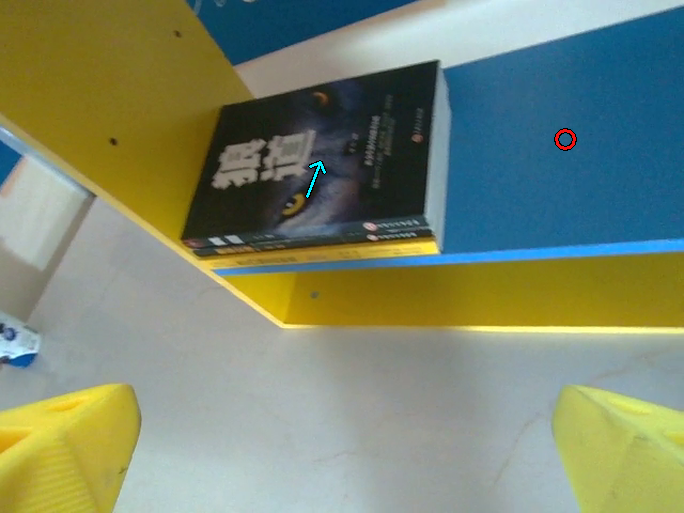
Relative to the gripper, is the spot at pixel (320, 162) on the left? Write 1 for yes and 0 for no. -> 1
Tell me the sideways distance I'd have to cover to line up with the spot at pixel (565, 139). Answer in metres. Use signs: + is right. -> +0.149
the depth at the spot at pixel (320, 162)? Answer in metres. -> 0.321
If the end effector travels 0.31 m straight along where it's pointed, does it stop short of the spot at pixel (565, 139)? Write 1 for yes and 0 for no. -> 0
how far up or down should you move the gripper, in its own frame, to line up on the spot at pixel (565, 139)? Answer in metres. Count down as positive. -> -0.016
